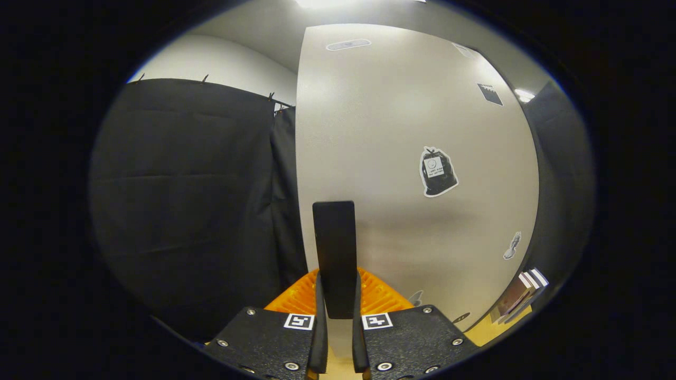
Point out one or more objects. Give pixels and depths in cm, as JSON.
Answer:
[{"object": "pale grey cabinet door", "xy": [401, 132], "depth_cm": 13.9}]

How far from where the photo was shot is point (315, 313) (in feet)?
0.25

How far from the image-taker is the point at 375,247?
0.15 metres

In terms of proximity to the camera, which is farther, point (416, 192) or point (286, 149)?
point (286, 149)

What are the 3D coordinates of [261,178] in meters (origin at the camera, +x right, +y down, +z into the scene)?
(-0.507, -0.112, 1.021)

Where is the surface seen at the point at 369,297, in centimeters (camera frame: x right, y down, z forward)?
(2.1, 8.1, 9.4)

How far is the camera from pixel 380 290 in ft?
0.33

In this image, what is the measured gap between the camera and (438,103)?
0.13m

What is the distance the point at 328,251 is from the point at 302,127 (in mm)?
136

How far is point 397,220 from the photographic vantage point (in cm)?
14.8

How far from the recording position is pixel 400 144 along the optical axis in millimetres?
141

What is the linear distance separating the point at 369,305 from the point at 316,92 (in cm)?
22.2

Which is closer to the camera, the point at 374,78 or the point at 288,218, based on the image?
the point at 374,78

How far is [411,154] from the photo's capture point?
14.0 cm

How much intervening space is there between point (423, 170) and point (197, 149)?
3.608ft

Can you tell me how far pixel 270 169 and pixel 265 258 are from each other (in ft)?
2.28

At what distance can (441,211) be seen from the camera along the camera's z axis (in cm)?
13.8
